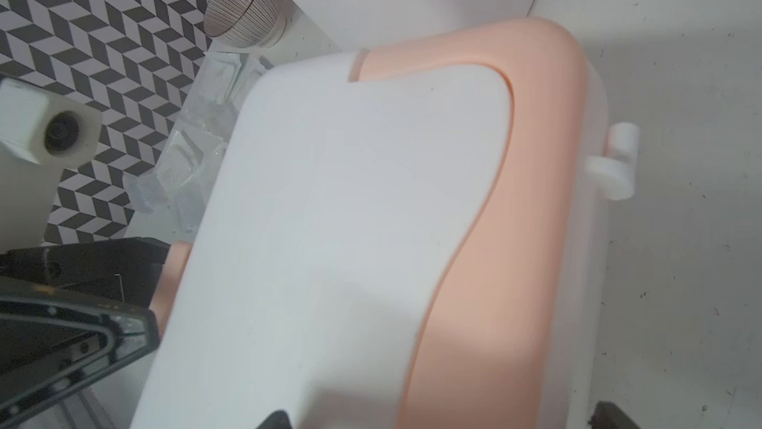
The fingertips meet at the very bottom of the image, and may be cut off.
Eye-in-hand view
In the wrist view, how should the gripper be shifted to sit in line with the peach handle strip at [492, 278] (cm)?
right by 1.8 cm, then up by 3.7 cm

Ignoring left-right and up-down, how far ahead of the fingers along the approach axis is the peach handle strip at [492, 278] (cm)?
roughly 1.0 cm

